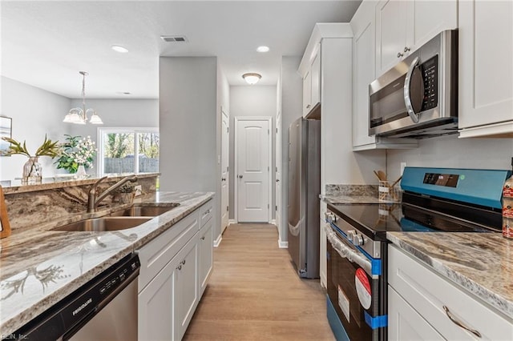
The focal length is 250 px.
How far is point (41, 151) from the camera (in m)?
1.39
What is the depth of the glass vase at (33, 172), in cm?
139.2
